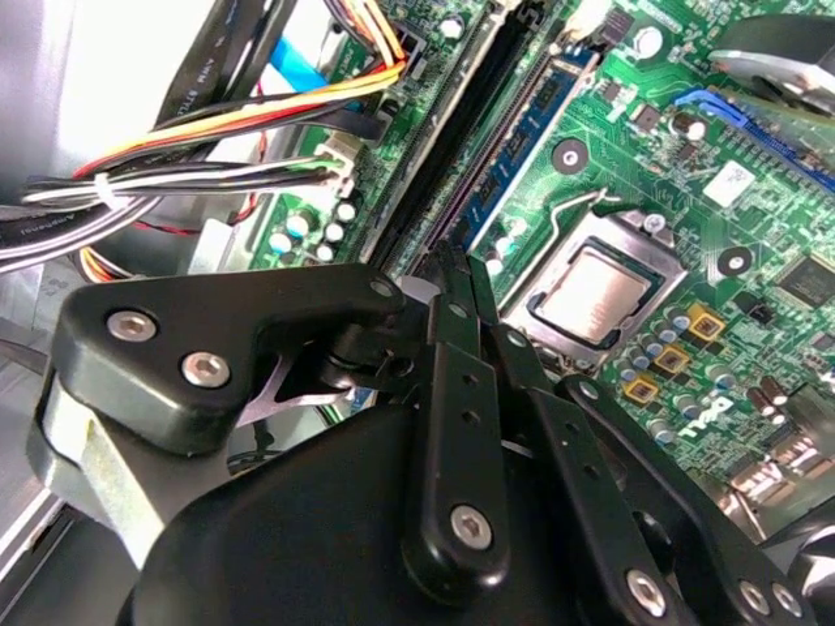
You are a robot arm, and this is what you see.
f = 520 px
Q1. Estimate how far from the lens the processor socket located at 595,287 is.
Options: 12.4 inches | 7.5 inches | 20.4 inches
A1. 7.5 inches

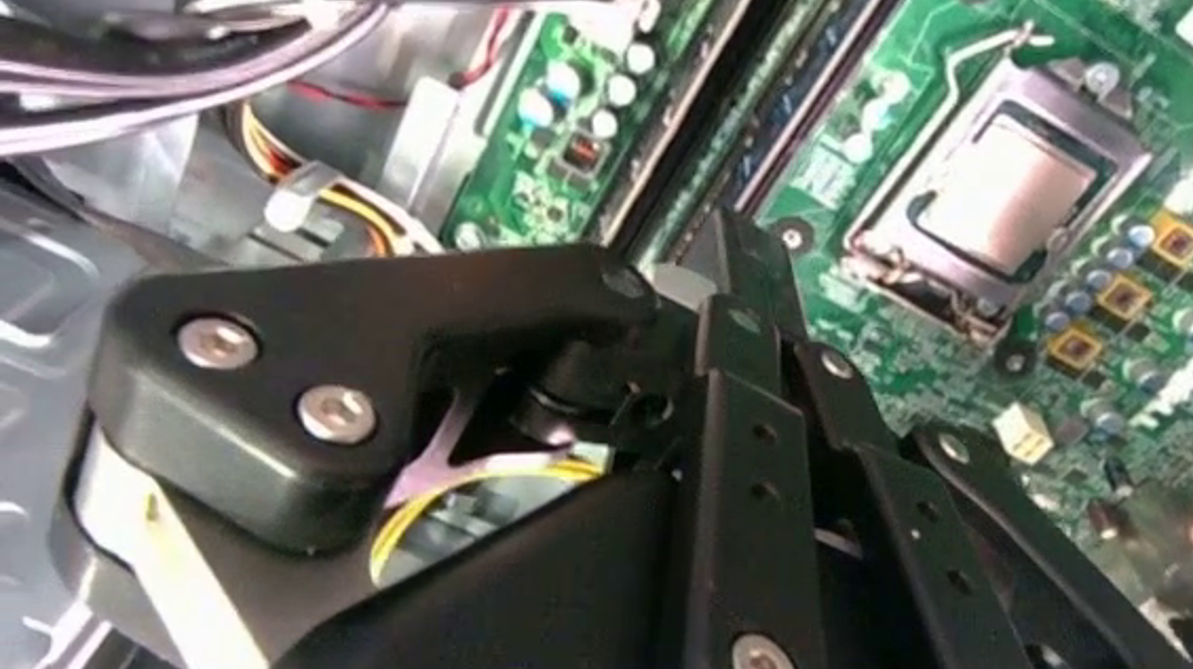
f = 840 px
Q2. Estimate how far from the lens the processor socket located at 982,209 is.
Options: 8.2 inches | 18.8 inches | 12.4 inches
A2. 8.2 inches

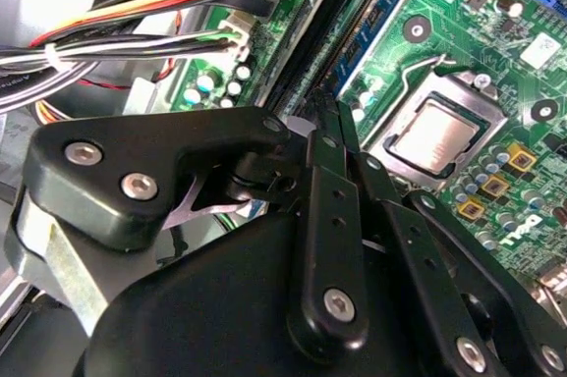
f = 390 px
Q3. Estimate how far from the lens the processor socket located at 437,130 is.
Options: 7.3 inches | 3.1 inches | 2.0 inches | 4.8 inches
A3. 7.3 inches

